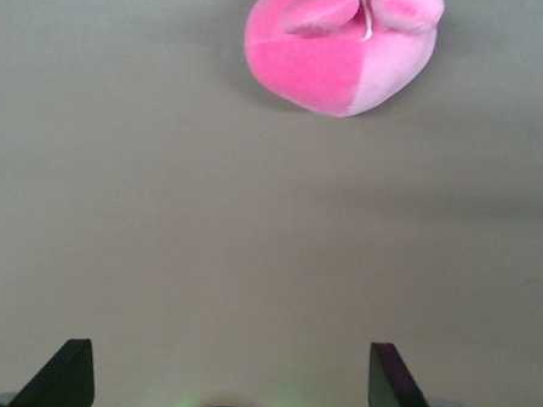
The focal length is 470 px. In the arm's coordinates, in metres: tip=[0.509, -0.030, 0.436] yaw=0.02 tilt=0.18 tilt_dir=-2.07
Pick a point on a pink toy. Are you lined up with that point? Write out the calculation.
Pink toy: at (341, 35)
Going straight down, the gripper lands at: (284, 159)
Gap right in the image ~ 0.056 m
Gap up in the image ~ 0.131 m
Image right, in the arm's axes = (cos(yaw), sin(yaw)) = (cos(0.02), sin(0.02)) = (1.000, 0.020)
Image up, in the arm's axes = (-sin(yaw), cos(yaw)) = (-0.020, 1.000)
Move = gap right * image right + gap up * image up = 0.056 * (1.000, 0.020) + 0.131 * (-0.020, 1.000) = (0.053, 0.132) m
Goal = tip + move = (0.509, -0.030) + (0.053, 0.132) = (0.562, 0.102) m
Distance to move = sqrt(0.053**2 + 0.132**2) = 0.142 m
Lined up (within 0.02 m)? 0.142 >= 0.02, so no
